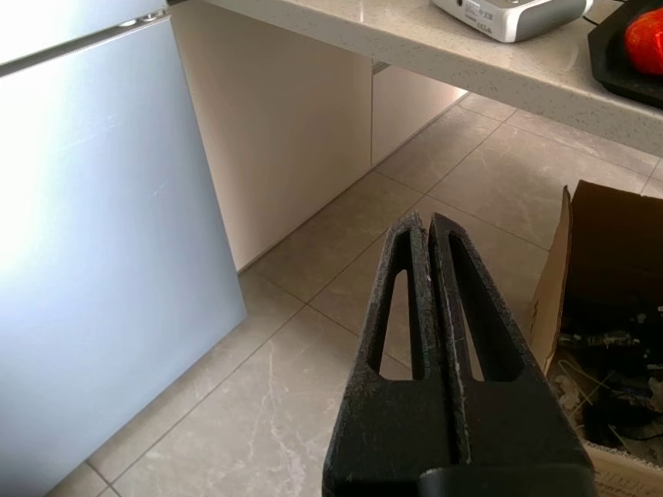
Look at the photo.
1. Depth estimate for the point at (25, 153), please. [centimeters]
Somewhere near 74.4cm.
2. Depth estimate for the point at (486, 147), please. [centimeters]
Somewhere near 191.9cm.
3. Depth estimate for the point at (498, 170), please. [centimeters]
Somewhere near 180.9cm.
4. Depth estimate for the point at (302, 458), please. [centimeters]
Somewhere near 111.5cm.
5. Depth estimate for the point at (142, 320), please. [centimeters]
Somewhere near 105.6cm.
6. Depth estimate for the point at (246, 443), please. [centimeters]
Somewhere near 114.7cm.
